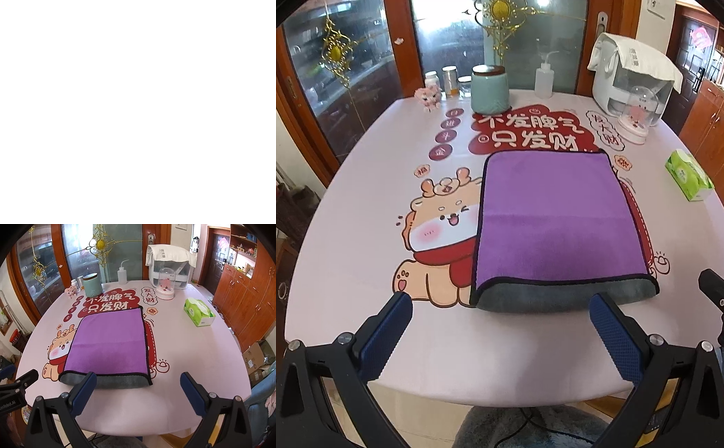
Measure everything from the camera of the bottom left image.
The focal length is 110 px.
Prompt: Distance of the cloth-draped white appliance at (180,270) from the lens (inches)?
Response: 19.8 inches

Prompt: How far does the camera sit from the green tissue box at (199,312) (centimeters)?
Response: 37.7 centimeters

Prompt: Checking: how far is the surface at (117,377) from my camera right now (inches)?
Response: 11.1 inches

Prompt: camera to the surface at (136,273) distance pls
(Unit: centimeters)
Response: 70.9 centimeters

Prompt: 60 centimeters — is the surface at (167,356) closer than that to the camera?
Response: yes

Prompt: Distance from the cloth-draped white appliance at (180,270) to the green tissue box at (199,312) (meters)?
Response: 0.349 meters

